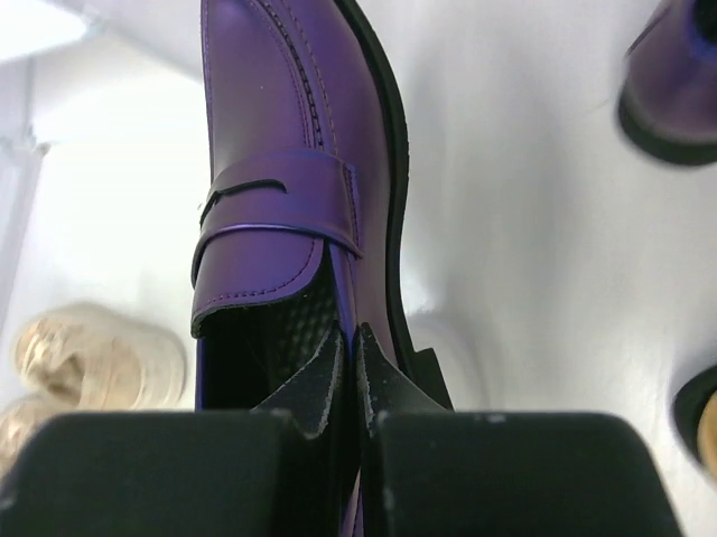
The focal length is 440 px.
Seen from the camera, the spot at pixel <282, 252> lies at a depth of 13.5 centimeters.
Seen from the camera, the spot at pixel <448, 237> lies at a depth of 31.9 centimeters.
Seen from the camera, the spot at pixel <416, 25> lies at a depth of 33.7 centimeters.
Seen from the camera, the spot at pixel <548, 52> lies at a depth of 29.2 centimeters.
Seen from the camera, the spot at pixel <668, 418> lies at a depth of 25.3 centimeters.
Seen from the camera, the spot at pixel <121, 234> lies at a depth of 50.0 centimeters.
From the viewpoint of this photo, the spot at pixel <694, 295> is 24.9 centimeters away.
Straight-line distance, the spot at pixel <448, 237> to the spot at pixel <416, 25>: 16.9 centimeters.
